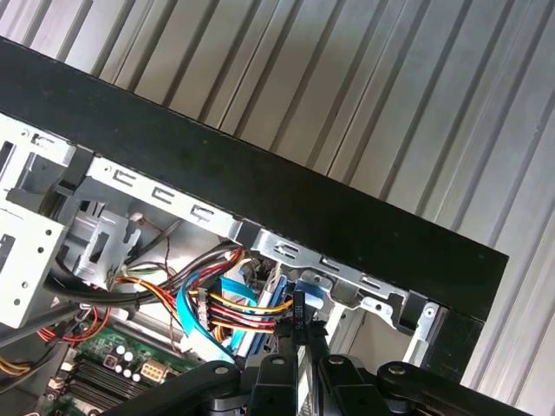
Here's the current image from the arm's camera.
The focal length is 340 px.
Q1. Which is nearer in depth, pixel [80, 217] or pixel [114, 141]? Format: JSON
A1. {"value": "pixel [114, 141]"}

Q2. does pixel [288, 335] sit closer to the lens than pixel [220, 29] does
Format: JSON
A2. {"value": true}

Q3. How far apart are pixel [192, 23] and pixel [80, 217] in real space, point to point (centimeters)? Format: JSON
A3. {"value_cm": 22.7}

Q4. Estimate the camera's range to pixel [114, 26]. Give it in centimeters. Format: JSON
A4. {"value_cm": 35.3}

